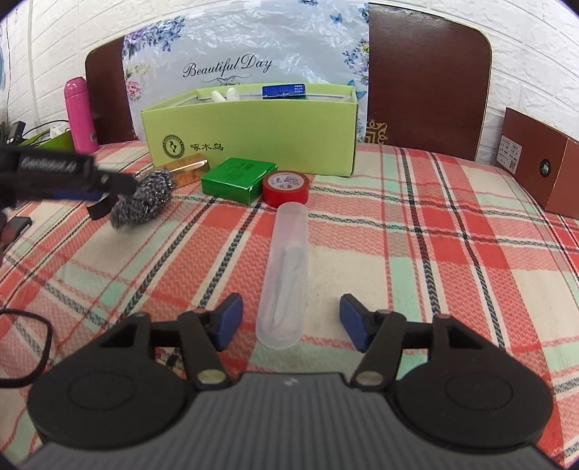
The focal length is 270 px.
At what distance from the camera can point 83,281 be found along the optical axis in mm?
173

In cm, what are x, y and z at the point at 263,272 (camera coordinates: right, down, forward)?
(-1.9, 2.6, 18.9)

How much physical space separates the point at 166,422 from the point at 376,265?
7.03 inches

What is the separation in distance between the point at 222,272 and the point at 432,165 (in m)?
0.31

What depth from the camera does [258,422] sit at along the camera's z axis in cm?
4.3

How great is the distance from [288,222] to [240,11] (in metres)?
0.38

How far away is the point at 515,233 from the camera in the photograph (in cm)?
21.5

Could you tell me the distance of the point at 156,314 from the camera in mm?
154

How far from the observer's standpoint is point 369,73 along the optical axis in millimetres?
350

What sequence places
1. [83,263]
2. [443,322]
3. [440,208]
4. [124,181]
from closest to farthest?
1. [443,322]
2. [124,181]
3. [83,263]
4. [440,208]

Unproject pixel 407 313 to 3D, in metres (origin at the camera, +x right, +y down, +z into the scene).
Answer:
(0.075, 0.051, 0.156)

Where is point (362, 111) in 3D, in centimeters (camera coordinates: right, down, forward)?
(11.5, -19.9, 38.9)

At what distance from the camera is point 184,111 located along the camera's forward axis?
0.924ft

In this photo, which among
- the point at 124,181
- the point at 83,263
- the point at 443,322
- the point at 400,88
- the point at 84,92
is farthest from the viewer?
the point at 84,92

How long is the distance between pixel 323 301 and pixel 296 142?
0.19m

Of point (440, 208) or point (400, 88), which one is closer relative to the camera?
point (440, 208)

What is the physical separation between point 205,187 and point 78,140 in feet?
1.56

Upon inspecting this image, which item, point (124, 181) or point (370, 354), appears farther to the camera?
point (124, 181)

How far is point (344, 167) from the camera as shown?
0.961 feet

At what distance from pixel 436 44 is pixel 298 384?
46.2cm

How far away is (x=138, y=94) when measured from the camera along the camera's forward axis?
0.44 meters

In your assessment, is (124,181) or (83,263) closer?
(124,181)

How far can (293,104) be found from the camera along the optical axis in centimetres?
25.6
